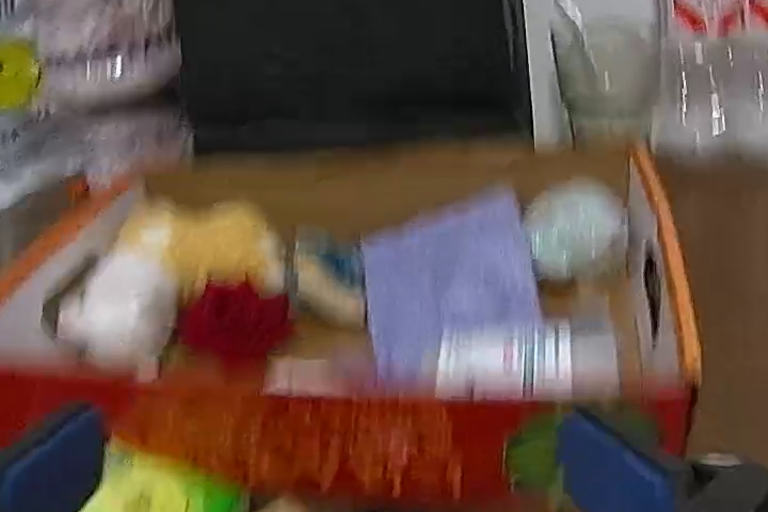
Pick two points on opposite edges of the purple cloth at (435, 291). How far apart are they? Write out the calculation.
Actual span ~ 9.3 cm
Edges: (368, 316), (530, 257)
Span in pixels = sqrt((530 - 368)**2 + (316 - 257)**2) = 172 px
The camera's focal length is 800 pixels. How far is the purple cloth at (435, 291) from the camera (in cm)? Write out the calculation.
Distance from the camera = focal length * actual span / span in pixels = 800 * 9.3 / 172 = 43.3 cm
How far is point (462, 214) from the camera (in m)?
0.46
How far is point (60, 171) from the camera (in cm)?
76.0
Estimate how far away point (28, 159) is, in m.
0.75
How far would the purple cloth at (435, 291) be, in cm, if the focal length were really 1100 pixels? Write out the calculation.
Distance from the camera = focal length * actual span / span in pixels = 1100 * 9.3 / 172 = 59.5 cm
